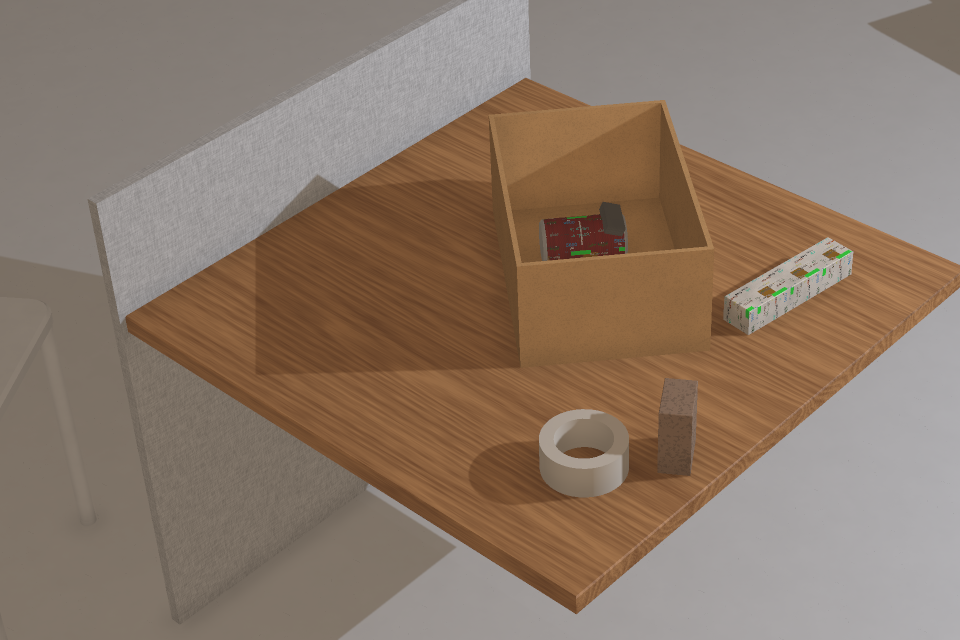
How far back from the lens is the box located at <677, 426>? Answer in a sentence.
Its depth is about 235 cm.
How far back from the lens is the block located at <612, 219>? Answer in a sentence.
Its depth is about 272 cm.
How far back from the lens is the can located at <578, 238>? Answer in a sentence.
Its depth is about 272 cm.
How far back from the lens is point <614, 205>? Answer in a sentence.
Its depth is about 275 cm.
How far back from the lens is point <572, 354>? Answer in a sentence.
Its depth is about 258 cm.
